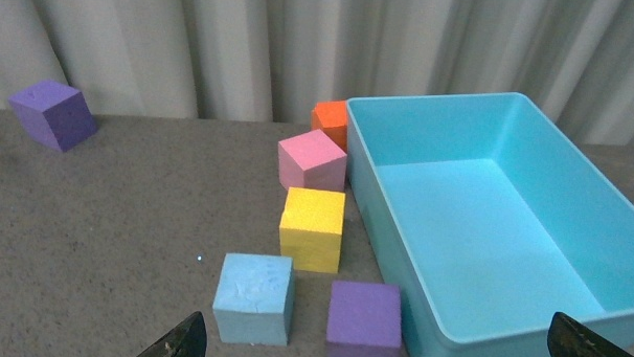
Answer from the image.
> Fingertips to the purple cube @ (363, 340), what's the distance?
roughly 22.6 cm
> What distance lies between the light blue bin @ (498, 229) and the tips of the gripper?
roughly 43.7 cm
